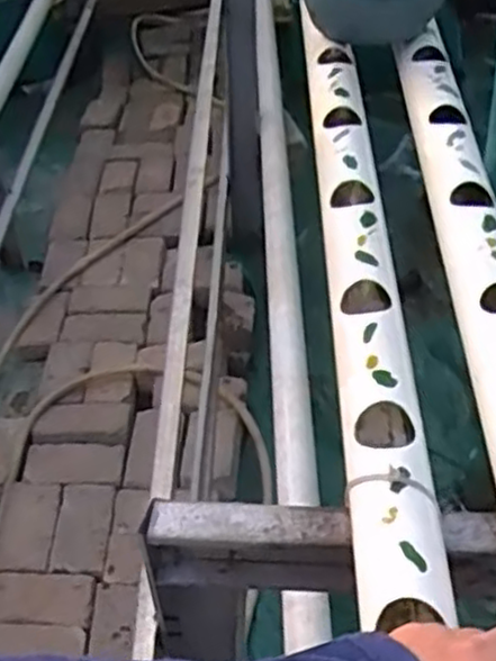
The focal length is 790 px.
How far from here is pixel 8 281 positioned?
223.0 centimetres

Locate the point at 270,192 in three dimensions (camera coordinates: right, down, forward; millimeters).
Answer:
(47, -307, 1852)

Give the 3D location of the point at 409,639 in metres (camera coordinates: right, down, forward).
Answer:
(0.086, 0.165, 0.412)

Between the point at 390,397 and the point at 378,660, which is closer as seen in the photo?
the point at 378,660

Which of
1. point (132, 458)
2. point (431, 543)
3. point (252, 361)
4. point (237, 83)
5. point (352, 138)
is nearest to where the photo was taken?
point (431, 543)

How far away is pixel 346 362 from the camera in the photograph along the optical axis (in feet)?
2.11

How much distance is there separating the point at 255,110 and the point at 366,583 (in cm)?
199.0

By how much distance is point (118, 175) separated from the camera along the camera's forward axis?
2585 mm

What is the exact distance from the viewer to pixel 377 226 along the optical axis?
0.77 metres

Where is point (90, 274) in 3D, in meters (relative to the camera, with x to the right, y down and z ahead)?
(-0.451, -0.153, 2.243)

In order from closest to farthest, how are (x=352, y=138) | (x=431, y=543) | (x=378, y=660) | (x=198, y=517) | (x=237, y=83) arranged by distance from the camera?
(x=378, y=660) → (x=431, y=543) → (x=198, y=517) → (x=352, y=138) → (x=237, y=83)

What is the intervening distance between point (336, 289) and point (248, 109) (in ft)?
5.63

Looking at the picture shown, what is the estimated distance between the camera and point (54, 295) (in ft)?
7.19

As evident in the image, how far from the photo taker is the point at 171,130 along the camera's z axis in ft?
9.50

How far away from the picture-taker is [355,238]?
30.02 inches

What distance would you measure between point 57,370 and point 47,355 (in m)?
0.12

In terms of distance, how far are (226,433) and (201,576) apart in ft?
3.73

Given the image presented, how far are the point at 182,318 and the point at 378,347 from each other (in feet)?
1.35

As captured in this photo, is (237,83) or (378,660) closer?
(378,660)

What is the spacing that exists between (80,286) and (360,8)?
1389 millimetres

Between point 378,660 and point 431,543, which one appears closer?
point 378,660

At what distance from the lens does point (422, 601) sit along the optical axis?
48.3 cm

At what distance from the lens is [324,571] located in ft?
2.09
